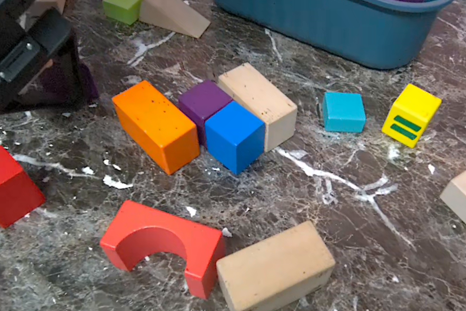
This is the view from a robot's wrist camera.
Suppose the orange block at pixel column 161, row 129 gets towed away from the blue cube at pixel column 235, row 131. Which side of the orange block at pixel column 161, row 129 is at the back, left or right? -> right
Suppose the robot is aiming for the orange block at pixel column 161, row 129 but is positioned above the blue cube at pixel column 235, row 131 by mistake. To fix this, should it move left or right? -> left
